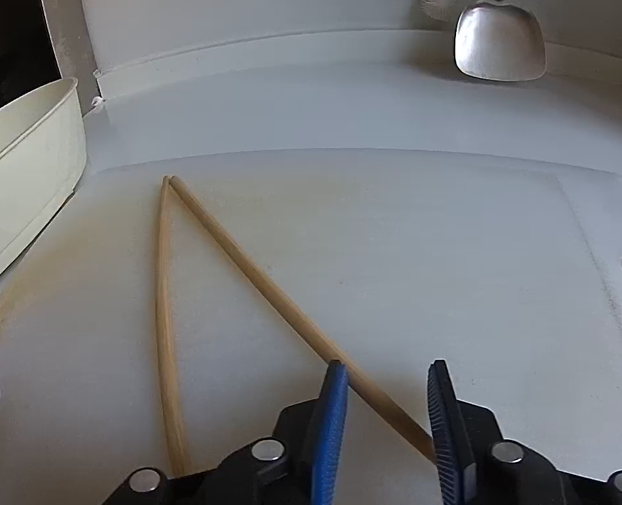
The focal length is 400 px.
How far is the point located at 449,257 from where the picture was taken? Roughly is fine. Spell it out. seven inches
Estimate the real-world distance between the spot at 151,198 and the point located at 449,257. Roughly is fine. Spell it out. seven inches
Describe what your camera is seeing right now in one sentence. Two thin wooden sticks lie on a pale surface in front of my open gripper, with part of a cream-colored container on the left and a shiny metal utensil head at the top right.
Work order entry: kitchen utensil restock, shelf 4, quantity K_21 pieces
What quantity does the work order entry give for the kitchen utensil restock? K_21 pieces
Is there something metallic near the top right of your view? Yes, there is a shiny metal object there.
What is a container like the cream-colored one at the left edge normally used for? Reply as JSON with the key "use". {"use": "holding things"}
